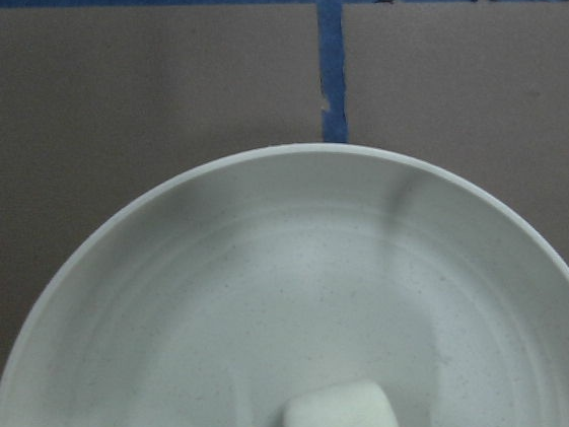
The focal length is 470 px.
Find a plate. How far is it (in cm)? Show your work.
Location: (280, 273)
Edges: (316, 144), (316, 387)
Apparent span = 387 − 144 = 243 px
Actual span ≈ 8.7 cm
Distance = focal length × actual span ÷ apparent span = 470 × 8.7 ÷ 243 = 16.8 cm
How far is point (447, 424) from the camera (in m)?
0.171
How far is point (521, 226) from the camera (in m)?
0.154
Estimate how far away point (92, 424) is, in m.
0.157
